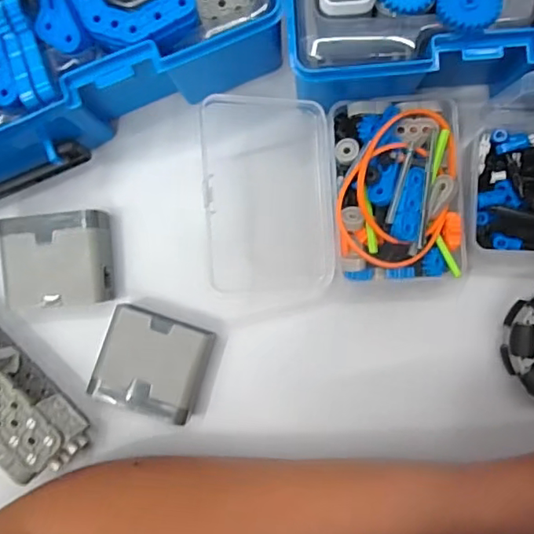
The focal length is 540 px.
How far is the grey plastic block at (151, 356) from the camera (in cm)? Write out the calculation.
Endpoints: (100, 348), (201, 384)
Actual size ≈ 5.9 cm
Size in pixels = √((201 − 100)² + (384 − 348)²) = 107 px
Distance from the camera = focal length × actual size ÷ size in pixels = 540 × 5.9 ÷ 107 = 29.8 cm
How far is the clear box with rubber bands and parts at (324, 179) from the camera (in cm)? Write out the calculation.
Endpoints: (202, 194), (460, 194)
Actual size ≈ 13.8 cm
Size in pixels = 460 − 202 = 258 px
Distance from the camera = focal length × actual size ÷ size in pixels = 540 × 13.8 ÷ 258 = 28.9 cm
